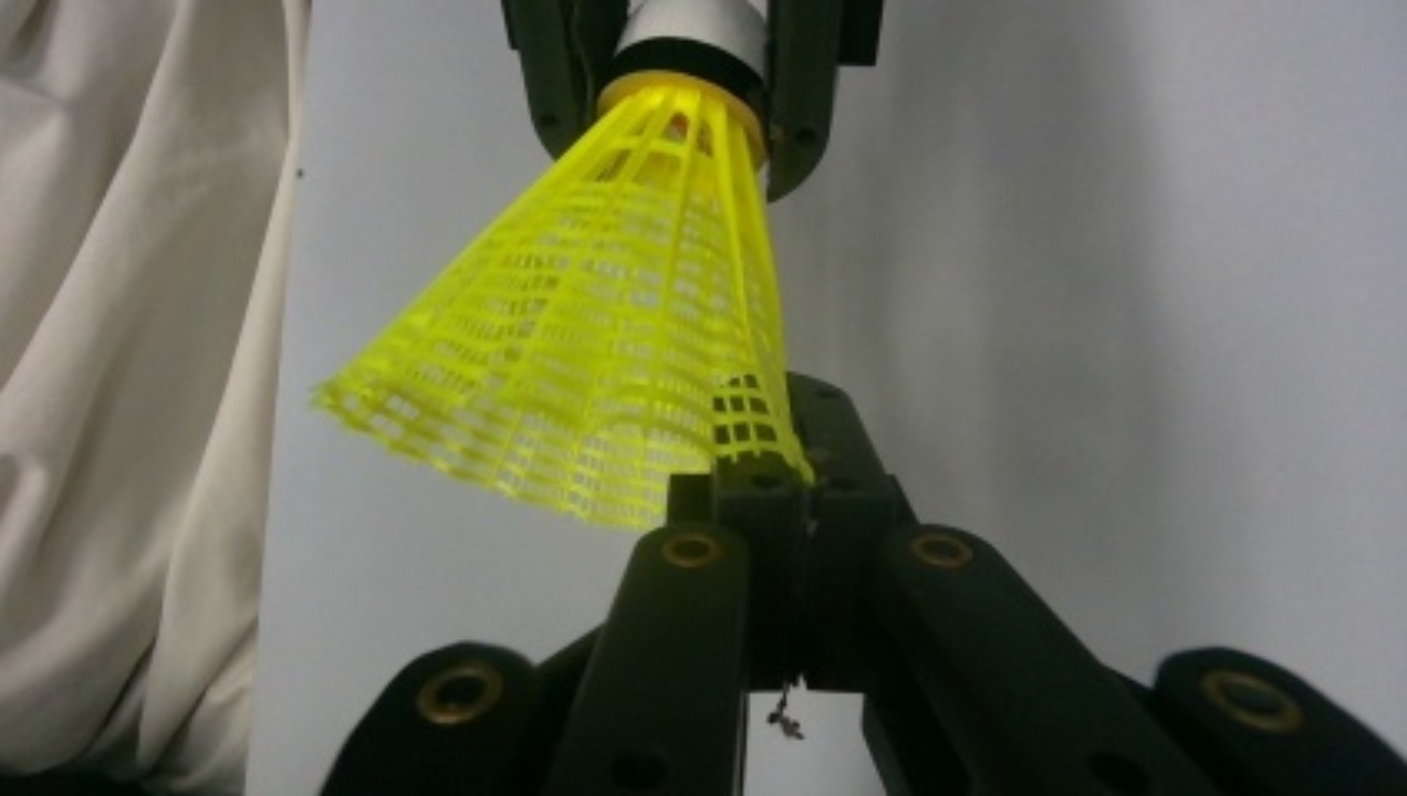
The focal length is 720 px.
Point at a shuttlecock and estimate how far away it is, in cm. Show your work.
Position in the image: (572, 373)
Edges: (498, 222), (742, 456)
Apparent span = sqrt((742 - 498)^2 + (456 - 222)^2) = 338 px
Physical span: about 3.7 cm
Depth = focal length * physical span / apparent span = 720 * 3.7 / 338 = 7.9 cm
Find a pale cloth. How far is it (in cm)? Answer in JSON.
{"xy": [147, 87], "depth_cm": 21.3}
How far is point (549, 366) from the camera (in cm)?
7.7
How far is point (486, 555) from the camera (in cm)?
19.1
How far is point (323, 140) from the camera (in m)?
0.21
